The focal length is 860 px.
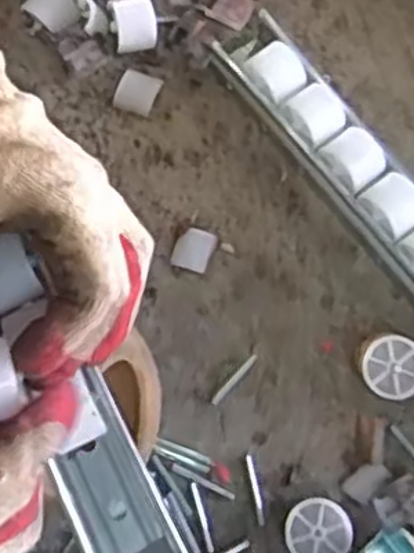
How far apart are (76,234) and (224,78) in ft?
0.781

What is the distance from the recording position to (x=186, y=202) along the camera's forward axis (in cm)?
53.8

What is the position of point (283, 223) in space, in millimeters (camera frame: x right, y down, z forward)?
(47, -33, 534)

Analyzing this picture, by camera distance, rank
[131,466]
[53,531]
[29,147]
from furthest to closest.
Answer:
[53,531], [131,466], [29,147]

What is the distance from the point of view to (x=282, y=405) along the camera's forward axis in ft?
1.668

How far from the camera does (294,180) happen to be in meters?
0.538

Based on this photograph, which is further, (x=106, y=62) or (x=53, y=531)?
(x=106, y=62)

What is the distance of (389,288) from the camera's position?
53.1 cm

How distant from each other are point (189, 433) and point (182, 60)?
23.6cm

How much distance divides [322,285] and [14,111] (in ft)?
0.777

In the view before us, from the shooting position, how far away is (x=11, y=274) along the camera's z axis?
0.408 meters

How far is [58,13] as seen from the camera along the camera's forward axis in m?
0.548

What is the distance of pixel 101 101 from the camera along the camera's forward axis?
554 mm

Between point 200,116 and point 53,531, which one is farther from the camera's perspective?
point 200,116

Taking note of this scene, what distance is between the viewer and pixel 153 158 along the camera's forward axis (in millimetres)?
548

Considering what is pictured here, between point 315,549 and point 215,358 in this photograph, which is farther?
point 215,358

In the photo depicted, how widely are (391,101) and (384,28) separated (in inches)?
2.12

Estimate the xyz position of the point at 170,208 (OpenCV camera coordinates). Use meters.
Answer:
(-0.023, -0.043, 0.538)

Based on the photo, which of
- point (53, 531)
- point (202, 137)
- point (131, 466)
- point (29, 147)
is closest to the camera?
point (29, 147)

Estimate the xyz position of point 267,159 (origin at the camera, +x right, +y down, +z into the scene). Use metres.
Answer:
(0.038, -0.074, 0.542)

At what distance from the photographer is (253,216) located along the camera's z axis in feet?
1.755

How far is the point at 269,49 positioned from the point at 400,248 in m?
0.144
